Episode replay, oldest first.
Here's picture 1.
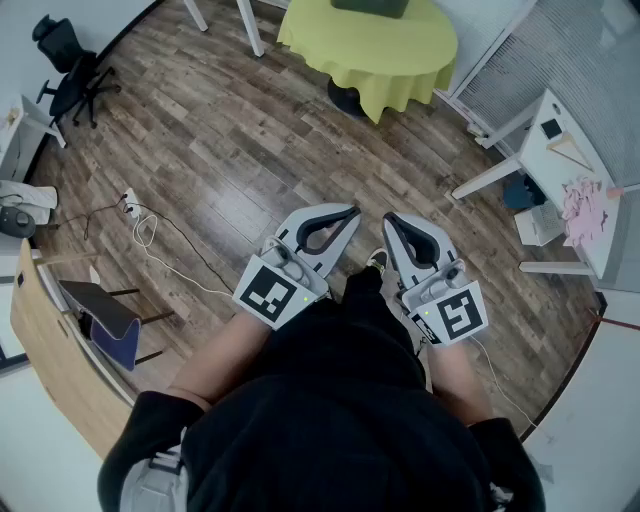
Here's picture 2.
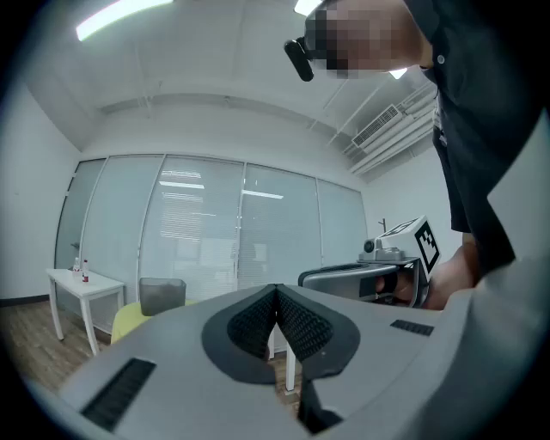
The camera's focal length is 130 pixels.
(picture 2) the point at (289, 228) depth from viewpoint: 1.56 m.
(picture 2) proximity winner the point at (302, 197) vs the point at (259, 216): The point at (259, 216).
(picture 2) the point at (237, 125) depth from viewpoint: 1.70 m.
